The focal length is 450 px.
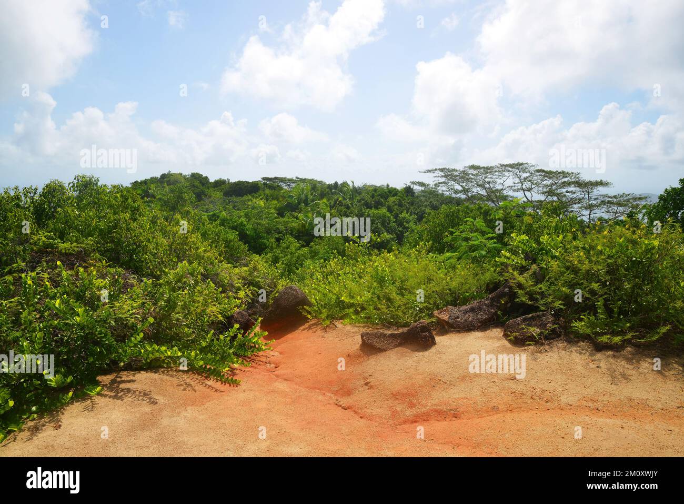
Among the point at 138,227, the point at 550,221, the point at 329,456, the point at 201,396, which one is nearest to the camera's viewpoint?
the point at 329,456

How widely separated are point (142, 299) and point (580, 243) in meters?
6.45

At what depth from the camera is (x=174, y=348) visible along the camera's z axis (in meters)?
5.21

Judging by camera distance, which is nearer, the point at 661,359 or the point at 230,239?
the point at 661,359

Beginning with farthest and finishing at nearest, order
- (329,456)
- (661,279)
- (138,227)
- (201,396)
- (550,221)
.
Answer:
(550,221) > (138,227) > (661,279) > (201,396) > (329,456)

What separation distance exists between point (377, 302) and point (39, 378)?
578 cm

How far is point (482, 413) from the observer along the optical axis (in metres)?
4.86

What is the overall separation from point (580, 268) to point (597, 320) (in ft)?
2.92

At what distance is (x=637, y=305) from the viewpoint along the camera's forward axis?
6176 mm

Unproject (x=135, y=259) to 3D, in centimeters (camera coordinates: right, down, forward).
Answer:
(-350, 12, 762)

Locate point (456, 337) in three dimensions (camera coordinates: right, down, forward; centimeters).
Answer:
(179, 134, 702)

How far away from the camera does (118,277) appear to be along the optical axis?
6180mm

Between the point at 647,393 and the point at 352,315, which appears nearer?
the point at 647,393

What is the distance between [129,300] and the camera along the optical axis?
5293mm

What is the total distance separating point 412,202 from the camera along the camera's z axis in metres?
37.1

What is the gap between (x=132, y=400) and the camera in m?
4.38

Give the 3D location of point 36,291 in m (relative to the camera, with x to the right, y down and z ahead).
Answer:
(-3.43, 0.44, 5.05)

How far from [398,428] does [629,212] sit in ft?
93.0

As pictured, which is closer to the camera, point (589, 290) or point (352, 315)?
point (589, 290)

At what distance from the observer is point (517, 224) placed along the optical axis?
12602mm

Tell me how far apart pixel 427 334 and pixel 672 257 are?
140 inches
